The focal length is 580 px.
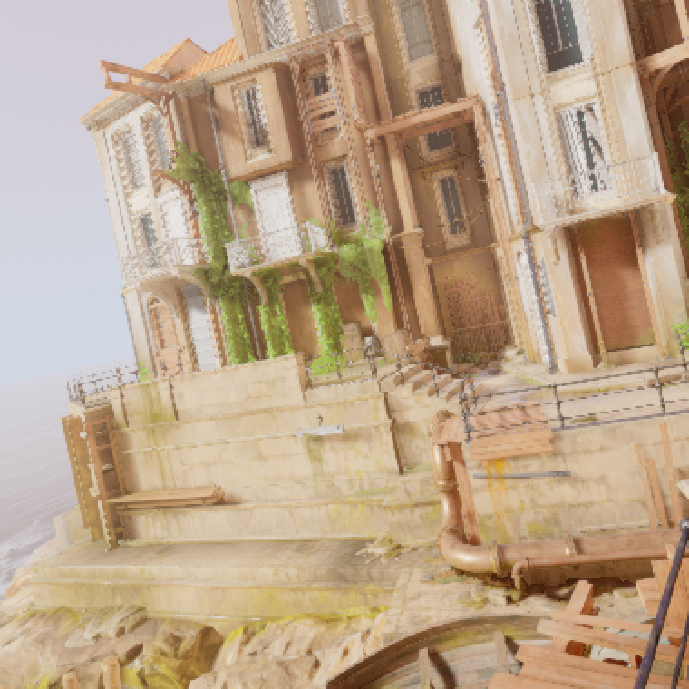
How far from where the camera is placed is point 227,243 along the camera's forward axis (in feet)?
72.9

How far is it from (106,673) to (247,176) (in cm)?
1729

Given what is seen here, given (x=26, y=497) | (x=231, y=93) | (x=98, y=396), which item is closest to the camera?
(x=231, y=93)

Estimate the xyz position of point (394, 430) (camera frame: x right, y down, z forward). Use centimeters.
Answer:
(145, 247, 1733)

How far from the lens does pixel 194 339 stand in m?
26.0

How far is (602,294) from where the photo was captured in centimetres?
1727

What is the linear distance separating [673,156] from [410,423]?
38.6 feet

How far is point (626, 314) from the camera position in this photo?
17131 mm

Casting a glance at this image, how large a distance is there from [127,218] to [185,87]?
6.78m

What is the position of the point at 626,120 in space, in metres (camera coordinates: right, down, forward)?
(8.03, -6.44, 16.20)

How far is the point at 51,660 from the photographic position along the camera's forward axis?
1817 cm

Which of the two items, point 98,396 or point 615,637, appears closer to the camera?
point 615,637

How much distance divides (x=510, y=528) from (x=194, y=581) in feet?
33.7

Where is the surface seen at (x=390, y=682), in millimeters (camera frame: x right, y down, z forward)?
(927, 6827, 12353)

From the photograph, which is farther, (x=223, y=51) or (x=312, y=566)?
(x=223, y=51)

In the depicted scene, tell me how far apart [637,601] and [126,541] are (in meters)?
16.9

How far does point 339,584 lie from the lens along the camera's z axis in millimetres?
16072

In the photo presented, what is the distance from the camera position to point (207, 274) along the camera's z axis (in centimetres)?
2395

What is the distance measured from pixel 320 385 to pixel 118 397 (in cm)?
789

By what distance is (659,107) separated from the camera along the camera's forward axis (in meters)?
18.1

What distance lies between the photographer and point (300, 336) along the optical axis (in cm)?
2396

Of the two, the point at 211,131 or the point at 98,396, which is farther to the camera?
the point at 98,396

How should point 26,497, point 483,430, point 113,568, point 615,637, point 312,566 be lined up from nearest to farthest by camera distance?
point 615,637 < point 483,430 < point 312,566 < point 113,568 < point 26,497
